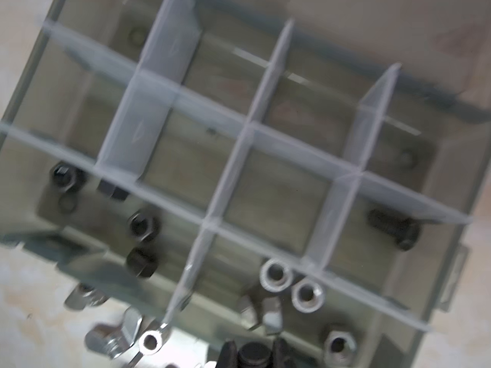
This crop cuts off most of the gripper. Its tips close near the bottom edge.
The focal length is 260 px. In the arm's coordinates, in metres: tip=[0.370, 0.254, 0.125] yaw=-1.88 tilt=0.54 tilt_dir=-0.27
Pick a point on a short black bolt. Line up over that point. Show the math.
Short black bolt: at (404, 230)
Spot straight below the gripper: (260, 359)
Offset right in the image ≈ 0.103 m
Offset up in the image ≈ 0.046 m
Image right, in the arm's axes = (cos(yaw), sin(yaw)) = (cos(-1.88), sin(-1.88)) = (-0.304, -0.953)
Image up, in the arm's axes = (-sin(yaw), cos(yaw)) = (0.953, -0.304)
Move = offset right × image right + offset up × image up = 0.103 × (-0.304, -0.953) + 0.046 × (0.953, -0.304) = (0.013, -0.112) m
Target = tip + move = (0.370, 0.254) + (0.013, -0.112) = (0.383, 0.142) m
Distance to move = √(0.013² + (-0.112)²) = 0.113 m
Lined up before moving (within 0.02 m)? 0.113 ≥ 0.02, so no
